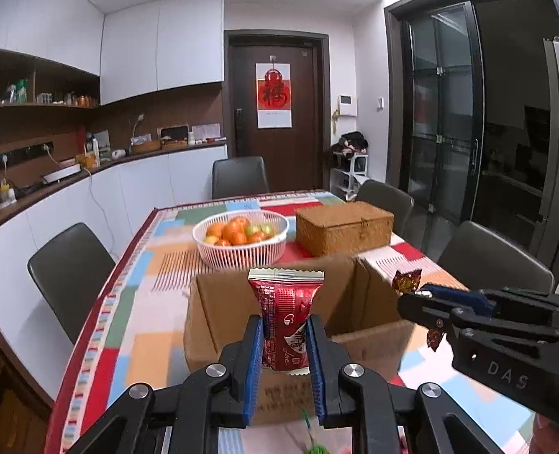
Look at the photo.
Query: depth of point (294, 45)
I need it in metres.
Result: 2.09 m
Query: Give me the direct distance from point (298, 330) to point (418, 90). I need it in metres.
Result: 2.06 m
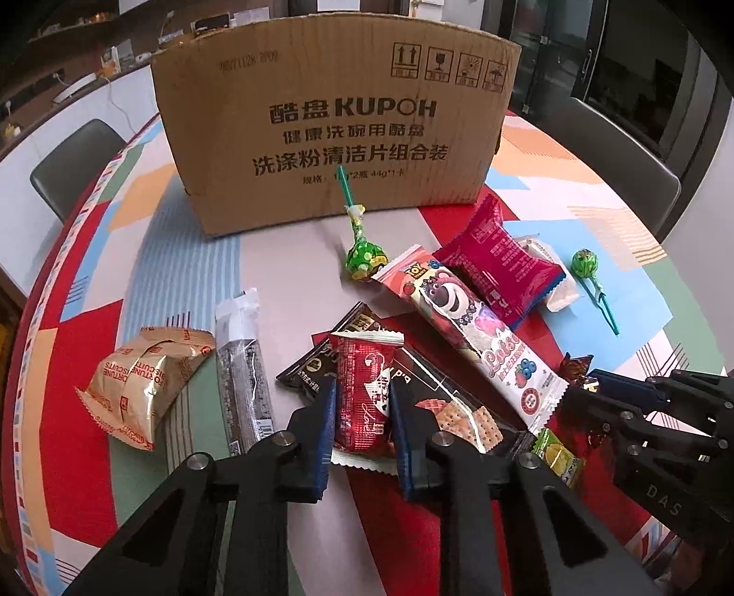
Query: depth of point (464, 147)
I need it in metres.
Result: 0.18 m
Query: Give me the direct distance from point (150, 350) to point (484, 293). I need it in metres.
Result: 0.18 m
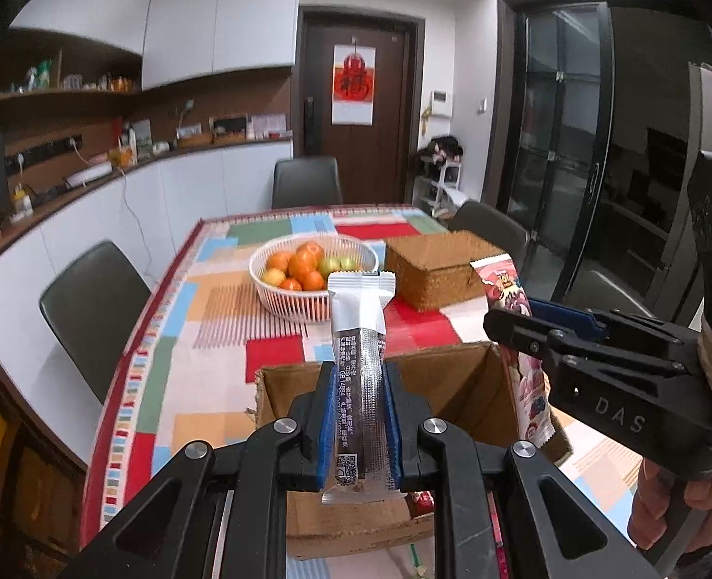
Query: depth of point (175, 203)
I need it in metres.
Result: 1.62 m
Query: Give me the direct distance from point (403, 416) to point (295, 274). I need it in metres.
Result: 0.50 m
